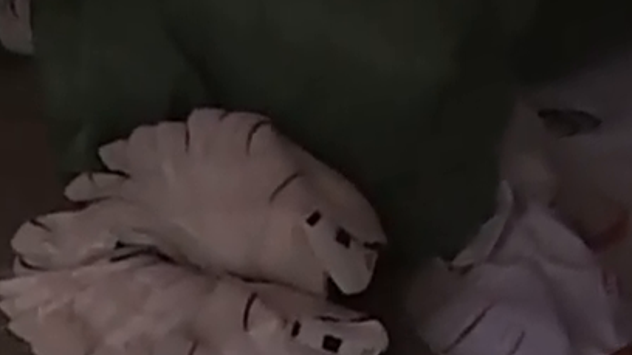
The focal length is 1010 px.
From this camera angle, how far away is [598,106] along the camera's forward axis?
132.5cm

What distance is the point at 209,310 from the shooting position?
1014 mm

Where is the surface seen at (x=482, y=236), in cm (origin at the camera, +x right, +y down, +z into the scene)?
(19.4, 6.8, 116.1)

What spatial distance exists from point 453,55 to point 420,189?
0.637 ft

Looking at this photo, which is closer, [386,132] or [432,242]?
[386,132]

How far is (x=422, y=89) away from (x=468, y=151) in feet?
0.444

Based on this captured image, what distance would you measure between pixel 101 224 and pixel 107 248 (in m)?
0.027

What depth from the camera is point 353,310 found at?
1.036 metres

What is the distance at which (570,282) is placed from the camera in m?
1.060

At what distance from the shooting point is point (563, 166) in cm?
129.2

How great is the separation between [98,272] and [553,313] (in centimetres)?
48.5

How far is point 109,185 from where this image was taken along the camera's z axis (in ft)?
3.874

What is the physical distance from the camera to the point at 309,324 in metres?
1.005

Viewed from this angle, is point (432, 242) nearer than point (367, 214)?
No

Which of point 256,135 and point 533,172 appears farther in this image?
point 533,172

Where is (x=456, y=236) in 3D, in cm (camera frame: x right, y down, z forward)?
(16.8, 7.0, 119.2)

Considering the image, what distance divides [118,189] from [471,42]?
1.418 ft

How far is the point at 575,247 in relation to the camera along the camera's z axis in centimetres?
107.8

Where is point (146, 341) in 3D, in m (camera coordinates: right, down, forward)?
(-0.174, 0.169, 1.044)

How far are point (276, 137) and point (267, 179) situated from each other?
0.155 ft

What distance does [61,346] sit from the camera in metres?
1.071
